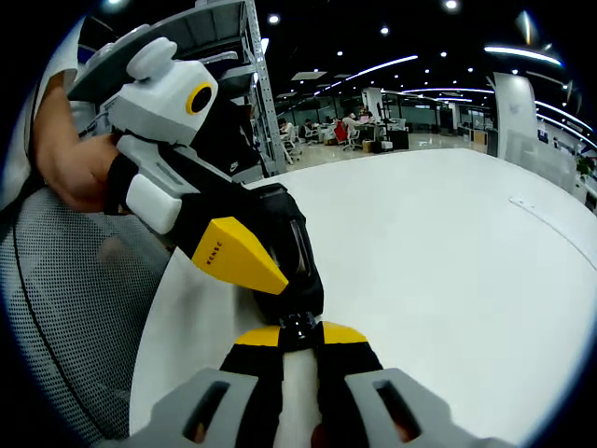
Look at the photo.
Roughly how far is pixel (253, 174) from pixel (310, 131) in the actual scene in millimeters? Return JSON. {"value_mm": 5377}
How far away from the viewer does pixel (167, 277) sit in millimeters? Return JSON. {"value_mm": 202}
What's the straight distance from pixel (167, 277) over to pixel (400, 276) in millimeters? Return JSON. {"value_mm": 261}
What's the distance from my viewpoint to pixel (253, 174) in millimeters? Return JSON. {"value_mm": 1003}
